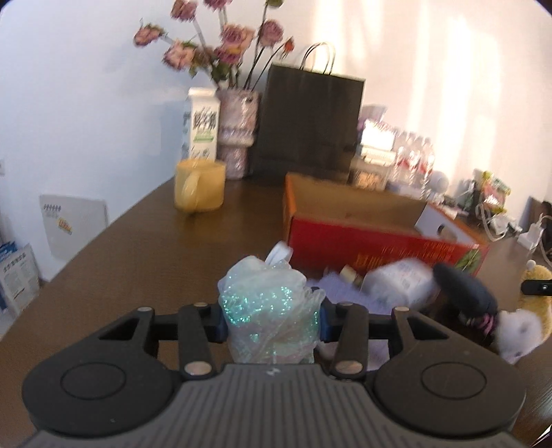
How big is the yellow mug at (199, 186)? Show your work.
Actual size: about 9.2 cm
Edge pixels: (174, 186), (224, 186)
Apparent size = 224 - 174 = 50 px
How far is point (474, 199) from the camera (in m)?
0.756
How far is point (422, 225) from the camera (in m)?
0.504
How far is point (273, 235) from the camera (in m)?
0.411
